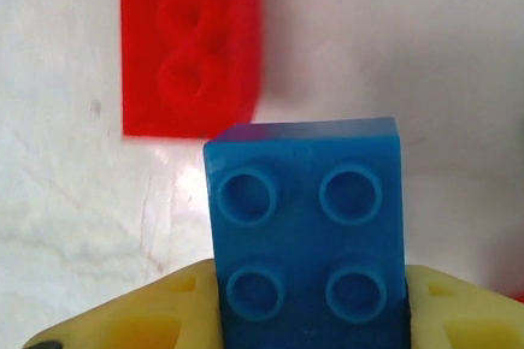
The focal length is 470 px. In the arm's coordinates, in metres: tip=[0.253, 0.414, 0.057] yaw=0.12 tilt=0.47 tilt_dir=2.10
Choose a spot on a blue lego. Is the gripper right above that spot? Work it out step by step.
Blue lego: pixel (306, 230)
Spot straight below the gripper: (315, 290)
Offset right in the picture ~ 0.003 m
Offset up in the picture ~ 0.018 m
Picture right, in the arm's axes = (cos(yaw), sin(yaw)) = (cos(0.12), sin(0.12)) = (0.993, 0.120)
Picture up, in the arm's axes = (-sin(yaw), cos(yaw)) = (-0.120, 0.993)
Move = offset right * picture right + offset up * picture up = 0.003 * (0.993, 0.120) + 0.018 * (-0.120, 0.993) = (0.001, 0.018) m
Goal = tip + move = (0.253, 0.414) + (0.001, 0.018) = (0.254, 0.432) m
Length of the move = sqrt(0.001**2 + 0.018**2) = 0.018 m
Lined up (within 0.02 m)? 0.018 < 0.02, so yes
